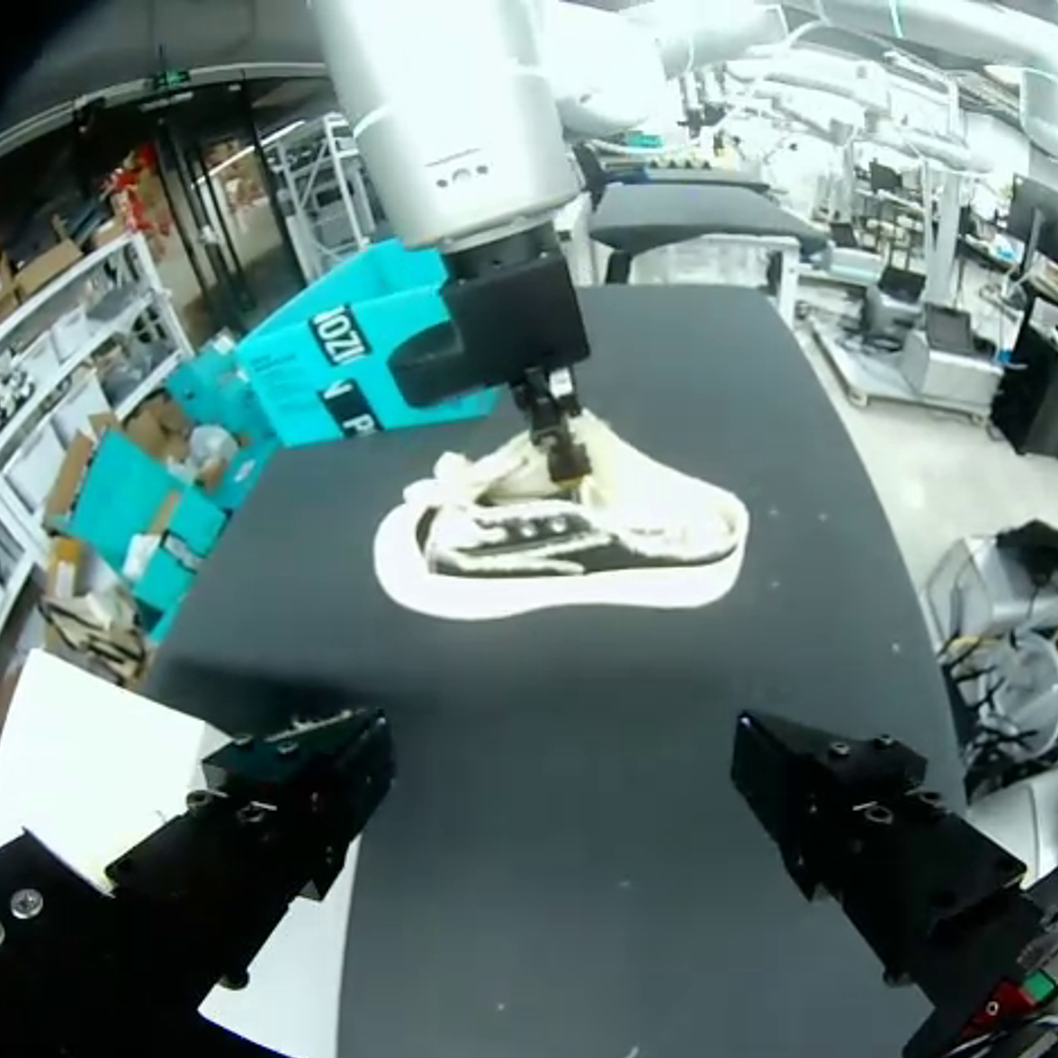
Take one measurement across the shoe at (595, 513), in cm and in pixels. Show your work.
True span: about 25.4 cm
Edge pixels: (381, 525), (741, 505)
Apparent span = sqrt((741 - 381)^2 + (525 - 505)^2) = 361 px
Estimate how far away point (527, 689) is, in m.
0.292
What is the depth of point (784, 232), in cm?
102.2
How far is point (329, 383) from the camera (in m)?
0.455
